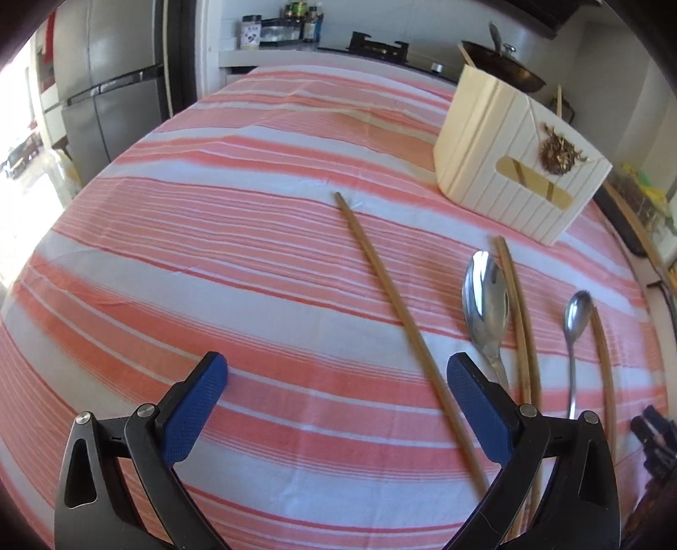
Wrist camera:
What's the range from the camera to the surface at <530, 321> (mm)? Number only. 151
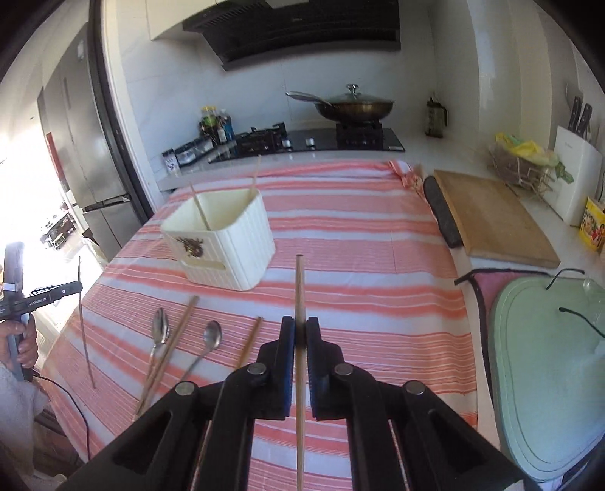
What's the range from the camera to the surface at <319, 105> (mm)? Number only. 713
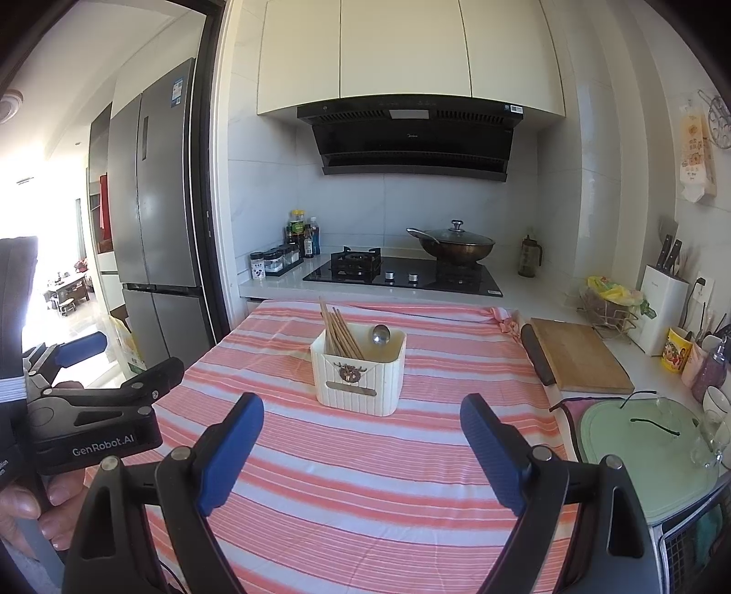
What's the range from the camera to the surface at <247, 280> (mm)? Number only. 1078
